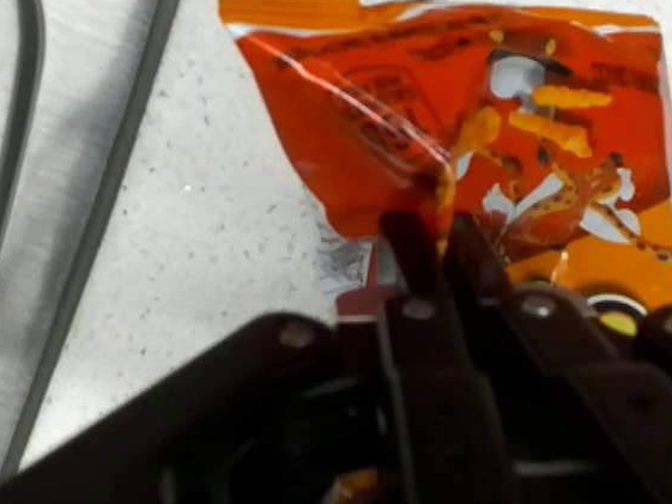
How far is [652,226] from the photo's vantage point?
0.591 ft

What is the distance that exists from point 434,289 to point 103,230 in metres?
0.174

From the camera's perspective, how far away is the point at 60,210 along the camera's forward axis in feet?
0.916

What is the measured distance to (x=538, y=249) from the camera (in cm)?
17.5

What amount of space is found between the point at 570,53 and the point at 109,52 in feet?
0.471

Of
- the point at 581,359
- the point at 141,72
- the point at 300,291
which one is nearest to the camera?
the point at 581,359

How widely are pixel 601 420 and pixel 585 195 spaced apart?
85 millimetres

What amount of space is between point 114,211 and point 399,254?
0.157 m

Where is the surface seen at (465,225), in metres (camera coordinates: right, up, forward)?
(0.023, 0.005, 0.162)

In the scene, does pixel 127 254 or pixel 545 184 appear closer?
pixel 545 184

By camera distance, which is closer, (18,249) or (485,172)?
(485,172)

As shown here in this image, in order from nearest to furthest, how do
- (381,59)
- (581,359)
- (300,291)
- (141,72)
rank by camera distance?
1. (581,359)
2. (381,59)
3. (141,72)
4. (300,291)

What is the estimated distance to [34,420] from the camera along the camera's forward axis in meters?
0.314

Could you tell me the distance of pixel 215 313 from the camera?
30.1 cm

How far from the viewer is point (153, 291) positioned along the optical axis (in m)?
0.296

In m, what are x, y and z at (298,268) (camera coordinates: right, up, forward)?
(-0.013, -0.005, 0.296)

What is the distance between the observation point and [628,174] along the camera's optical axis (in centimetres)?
17.8

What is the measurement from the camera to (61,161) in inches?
10.72

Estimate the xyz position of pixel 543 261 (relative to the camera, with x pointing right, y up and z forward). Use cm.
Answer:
(4.0, -0.2, 17.6)

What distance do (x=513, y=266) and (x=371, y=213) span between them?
0.029 metres

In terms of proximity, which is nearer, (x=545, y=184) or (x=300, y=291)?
(x=545, y=184)

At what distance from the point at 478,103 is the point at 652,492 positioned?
9.7cm

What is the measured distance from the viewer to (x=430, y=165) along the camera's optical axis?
168mm
